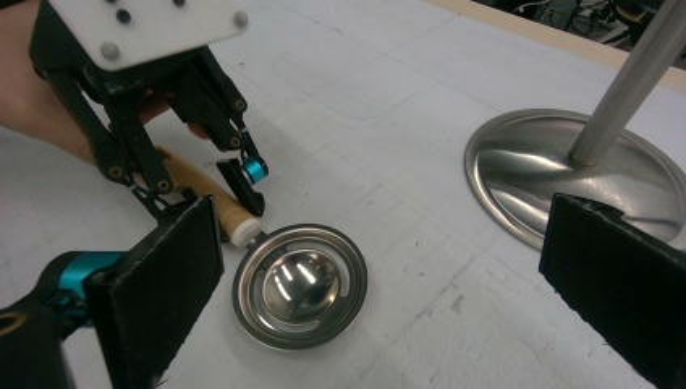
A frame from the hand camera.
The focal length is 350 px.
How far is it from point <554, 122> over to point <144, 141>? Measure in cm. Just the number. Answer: 28.3
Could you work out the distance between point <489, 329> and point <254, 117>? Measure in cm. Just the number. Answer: 23.9
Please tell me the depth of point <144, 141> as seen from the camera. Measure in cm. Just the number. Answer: 17.4
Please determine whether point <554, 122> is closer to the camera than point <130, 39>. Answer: Nope.
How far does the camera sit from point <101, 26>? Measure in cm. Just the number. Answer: 12.3
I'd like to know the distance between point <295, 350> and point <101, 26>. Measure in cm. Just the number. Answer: 15.6
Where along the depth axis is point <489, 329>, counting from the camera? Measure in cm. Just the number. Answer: 18.1
